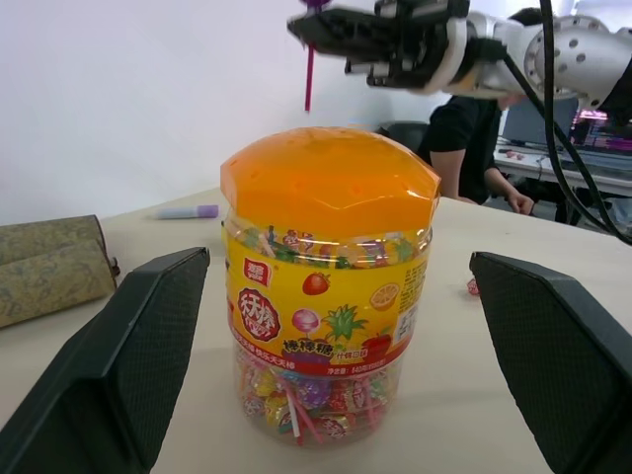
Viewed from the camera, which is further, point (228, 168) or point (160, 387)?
point (228, 168)

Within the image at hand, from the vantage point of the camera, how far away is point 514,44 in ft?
0.920

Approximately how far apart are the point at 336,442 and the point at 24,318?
27.6 centimetres

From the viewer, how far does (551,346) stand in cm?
7.0

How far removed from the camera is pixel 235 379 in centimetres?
26.1

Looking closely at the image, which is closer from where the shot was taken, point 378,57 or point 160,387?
point 160,387

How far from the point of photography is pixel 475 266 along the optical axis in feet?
0.342

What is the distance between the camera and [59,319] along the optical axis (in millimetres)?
336

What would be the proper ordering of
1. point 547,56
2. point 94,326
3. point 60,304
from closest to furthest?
1. point 94,326
2. point 547,56
3. point 60,304

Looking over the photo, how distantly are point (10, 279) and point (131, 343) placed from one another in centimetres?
33.6

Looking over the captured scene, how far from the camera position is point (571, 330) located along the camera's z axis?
6.5 cm

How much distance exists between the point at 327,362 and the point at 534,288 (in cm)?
14.1

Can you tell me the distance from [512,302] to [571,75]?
27.2cm

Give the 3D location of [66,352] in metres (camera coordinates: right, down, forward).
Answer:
(-0.039, 0.018, 0.060)

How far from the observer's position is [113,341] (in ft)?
0.197

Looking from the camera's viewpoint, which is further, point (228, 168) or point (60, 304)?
point (60, 304)

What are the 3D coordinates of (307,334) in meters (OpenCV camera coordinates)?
(-0.004, 0.048, 0.195)

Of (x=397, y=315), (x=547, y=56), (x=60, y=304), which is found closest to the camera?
(x=397, y=315)

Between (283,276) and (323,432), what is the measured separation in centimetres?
10.6

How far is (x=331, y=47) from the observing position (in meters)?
0.234

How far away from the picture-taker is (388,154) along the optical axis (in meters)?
0.198

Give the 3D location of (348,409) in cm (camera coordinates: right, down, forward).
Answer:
(1.8, 9.8, 22.3)

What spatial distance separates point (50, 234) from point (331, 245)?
387 mm
